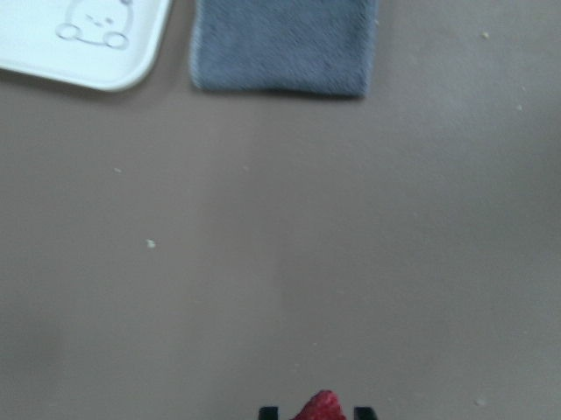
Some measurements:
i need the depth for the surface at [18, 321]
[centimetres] 33.8 centimetres
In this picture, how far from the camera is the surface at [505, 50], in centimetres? 29.5 centimetres
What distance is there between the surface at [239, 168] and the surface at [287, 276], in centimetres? 9.3 centimetres
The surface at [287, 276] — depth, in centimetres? 30.0 centimetres
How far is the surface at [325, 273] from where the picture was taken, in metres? 0.295 metres
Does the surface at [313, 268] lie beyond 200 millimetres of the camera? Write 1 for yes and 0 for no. 1
